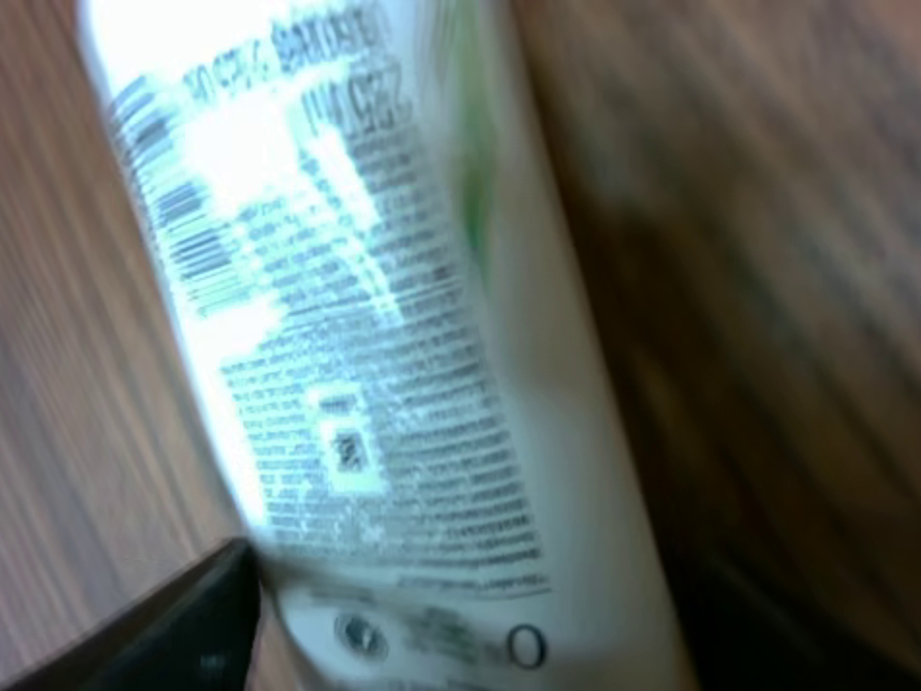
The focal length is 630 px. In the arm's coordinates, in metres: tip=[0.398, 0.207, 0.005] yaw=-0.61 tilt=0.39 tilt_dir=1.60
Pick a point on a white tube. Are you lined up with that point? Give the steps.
White tube: pixel (331, 147)
Where the gripper would land: (471, 574)
Error right in the picture ≈ -0.008 m
Error up in the picture ≈ 0.059 m
Picture right, in the arm's axes = (cos(yaw), sin(yaw)) = (cos(-0.61), sin(-0.61)) = (0.820, -0.573)
Picture up, in the arm's axes = (-sin(yaw), cos(yaw)) = (0.573, 0.820)
Move = error right · picture right + error up · picture up = -0.008 · (0.820, -0.573) + 0.059 · (0.573, 0.820) = (0.027, 0.053) m
Goal = tip + move = (0.398, 0.207) + (0.027, 0.053) = (0.425, 0.260) m
Distance to move = √(0.027² + 0.053²) = 0.059 m
Lined up (within 0.02 m)? 0.059 ≥ 0.02, so no
